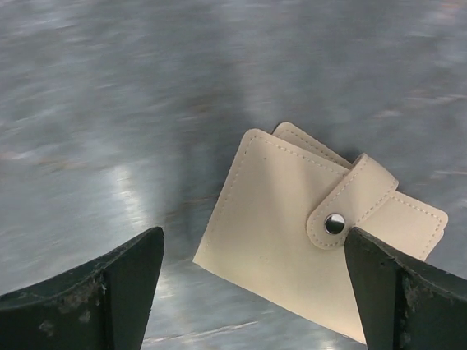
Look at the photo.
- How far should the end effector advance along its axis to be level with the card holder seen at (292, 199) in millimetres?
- About 14 mm
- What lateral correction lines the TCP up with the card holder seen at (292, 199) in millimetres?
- 19 mm to the right
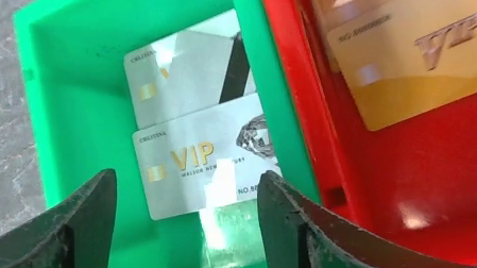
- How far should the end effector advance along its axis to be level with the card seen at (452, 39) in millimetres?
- About 68 mm
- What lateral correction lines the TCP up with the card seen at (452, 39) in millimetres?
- 121 mm to the right
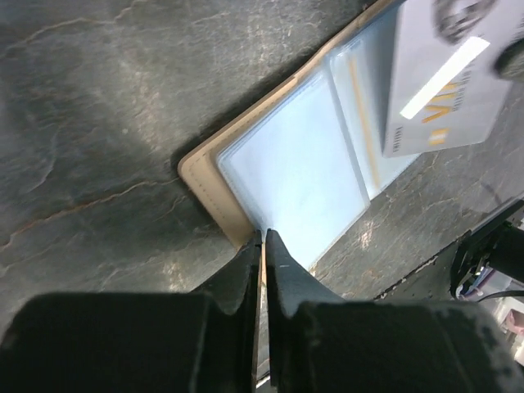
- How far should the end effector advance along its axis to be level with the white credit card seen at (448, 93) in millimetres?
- About 56 mm
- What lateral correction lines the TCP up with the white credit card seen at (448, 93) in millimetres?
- 90 mm to the right
